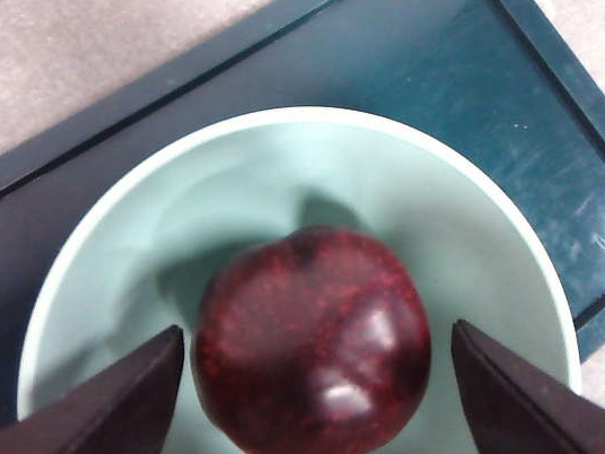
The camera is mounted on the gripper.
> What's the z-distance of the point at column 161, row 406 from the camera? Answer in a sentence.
The point at column 161, row 406 sits 110mm from the camera.
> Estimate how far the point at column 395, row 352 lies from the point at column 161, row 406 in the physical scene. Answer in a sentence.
distance from the point at column 161, row 406 to the point at column 395, row 352 is roughly 51mm
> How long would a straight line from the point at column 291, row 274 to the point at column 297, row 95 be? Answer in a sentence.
distance from the point at column 291, row 274 to the point at column 297, row 95 is roughly 84mm
